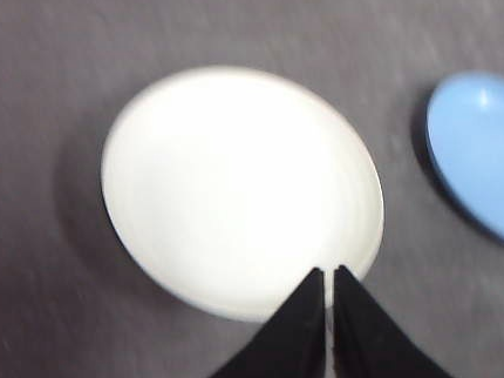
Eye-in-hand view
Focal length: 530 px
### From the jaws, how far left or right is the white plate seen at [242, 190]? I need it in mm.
left 66

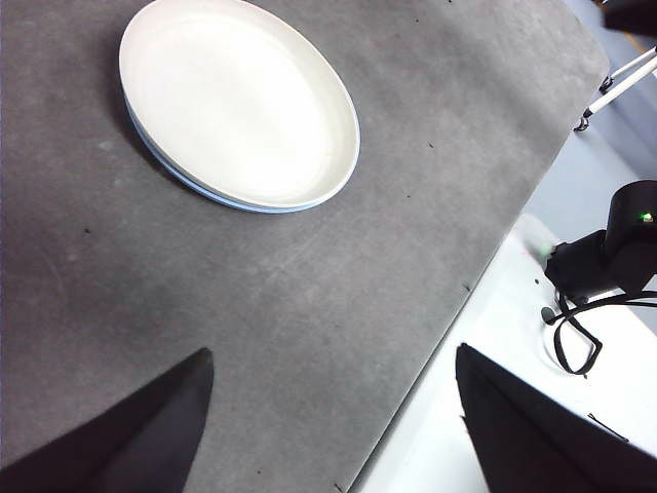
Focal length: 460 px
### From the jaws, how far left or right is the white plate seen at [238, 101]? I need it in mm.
left 86

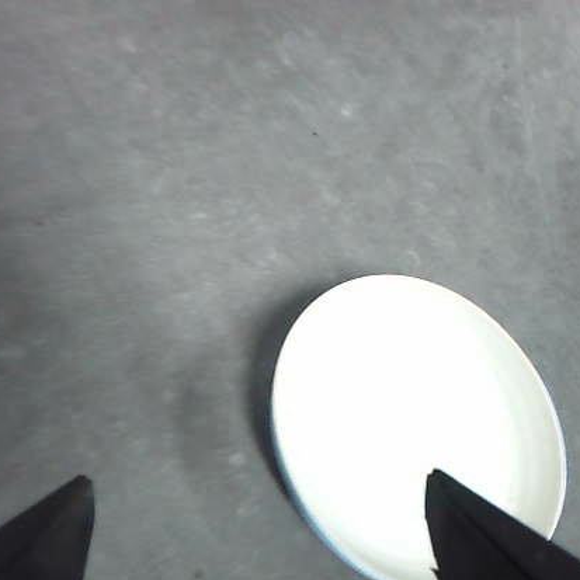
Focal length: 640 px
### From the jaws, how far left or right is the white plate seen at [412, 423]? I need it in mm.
right 98

